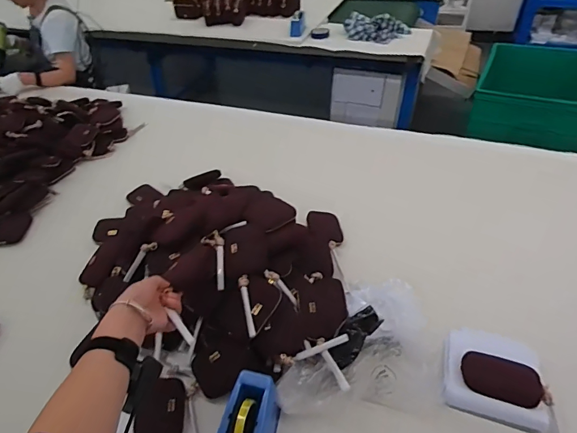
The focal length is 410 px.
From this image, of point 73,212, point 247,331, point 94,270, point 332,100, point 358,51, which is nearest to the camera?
point 247,331

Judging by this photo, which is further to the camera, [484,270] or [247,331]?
[484,270]

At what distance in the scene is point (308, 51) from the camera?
250.7cm

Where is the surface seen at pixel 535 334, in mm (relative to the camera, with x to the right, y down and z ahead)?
(576, 277, 1026)

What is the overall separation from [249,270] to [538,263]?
0.746 m

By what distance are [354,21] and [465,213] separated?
1.767 m

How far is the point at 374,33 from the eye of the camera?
2520 mm

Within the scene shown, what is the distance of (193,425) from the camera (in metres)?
0.704

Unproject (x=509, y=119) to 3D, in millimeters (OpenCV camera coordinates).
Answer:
(1284, -568, 2539)

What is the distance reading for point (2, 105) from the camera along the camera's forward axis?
4.723 feet

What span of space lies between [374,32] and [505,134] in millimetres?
983

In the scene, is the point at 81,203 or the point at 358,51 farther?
the point at 358,51

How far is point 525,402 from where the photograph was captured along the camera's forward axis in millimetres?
712

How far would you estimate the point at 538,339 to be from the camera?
1015 mm

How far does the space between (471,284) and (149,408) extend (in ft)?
2.871

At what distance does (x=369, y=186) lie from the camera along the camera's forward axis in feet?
4.213

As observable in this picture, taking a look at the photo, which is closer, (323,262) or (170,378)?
(170,378)

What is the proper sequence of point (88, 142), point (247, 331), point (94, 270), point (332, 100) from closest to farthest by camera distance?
point (247, 331) < point (94, 270) < point (88, 142) < point (332, 100)

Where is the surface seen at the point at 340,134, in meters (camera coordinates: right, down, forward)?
(0.158, -0.256, 1.300)

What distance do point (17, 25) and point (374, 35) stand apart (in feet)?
6.373

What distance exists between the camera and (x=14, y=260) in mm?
1028

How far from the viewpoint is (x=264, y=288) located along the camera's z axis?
76.8cm

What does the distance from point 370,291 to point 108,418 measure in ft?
1.913
